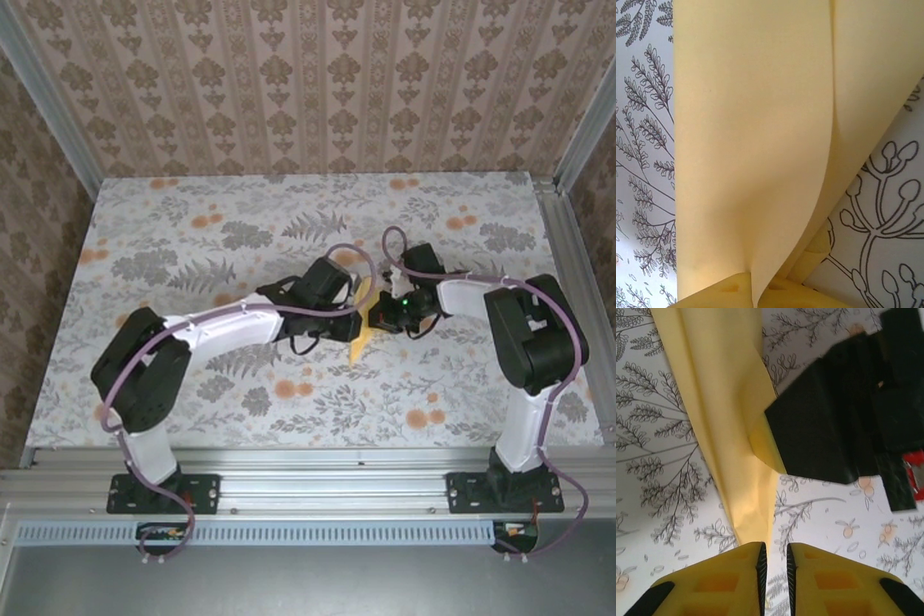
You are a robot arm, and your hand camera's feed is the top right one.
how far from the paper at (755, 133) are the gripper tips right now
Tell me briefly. The gap between the jaw tips and the paper at (755, 133) is about 5.1cm.
